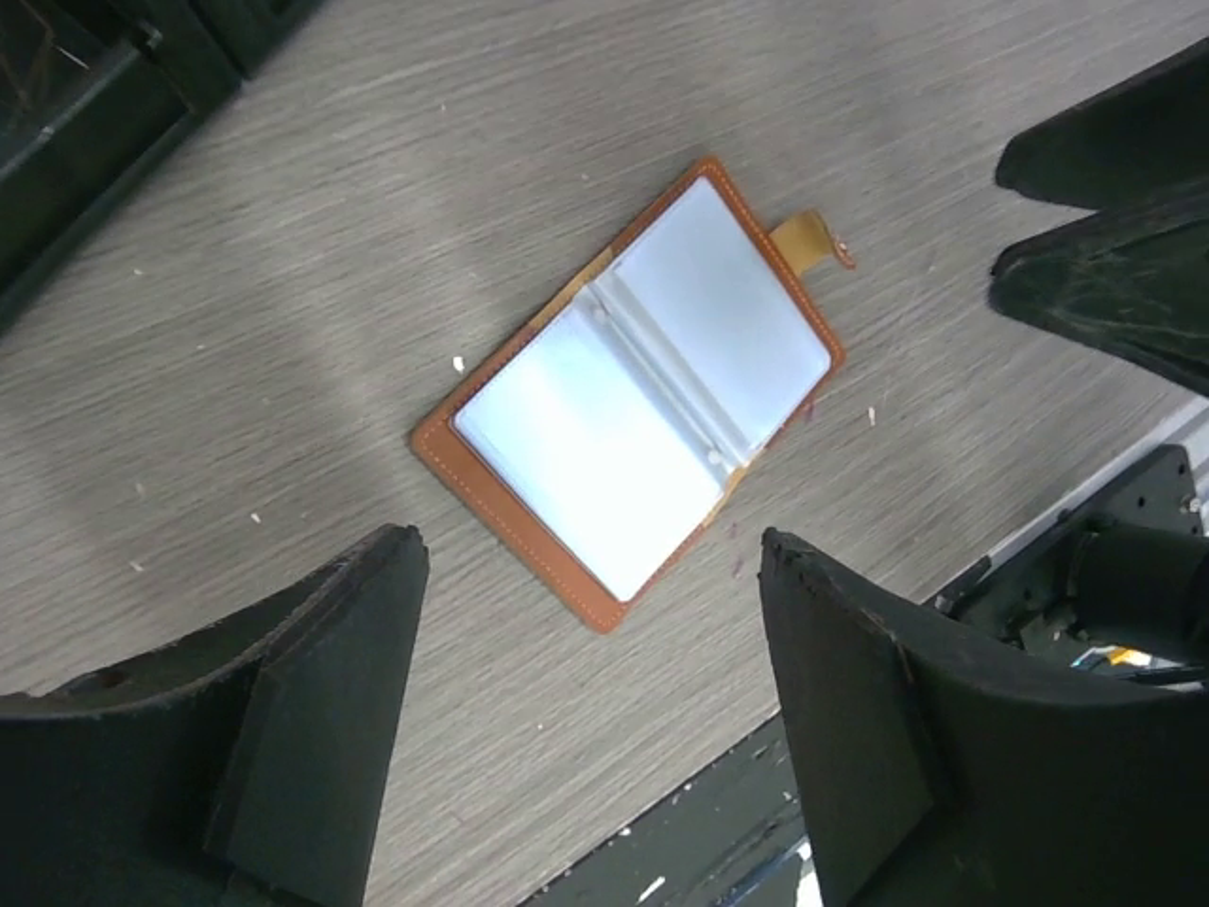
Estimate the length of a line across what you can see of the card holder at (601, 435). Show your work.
True size ~ 10.0 cm
Opposite edges: (566, 285), (749, 468)
Size in pixels = sqrt((749 - 566)**2 + (468 - 285)**2) = 259 px
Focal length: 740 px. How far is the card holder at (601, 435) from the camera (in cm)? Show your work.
Depth = focal length * true size / size in pixels = 740 * 10.0 / 259 = 28.6 cm
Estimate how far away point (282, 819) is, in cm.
8.4
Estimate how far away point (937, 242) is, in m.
0.339
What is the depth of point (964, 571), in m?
0.363
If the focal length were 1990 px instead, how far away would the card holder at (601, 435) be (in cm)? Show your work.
Depth = focal length * true size / size in pixels = 1990 * 10.0 / 259 = 76.8 cm
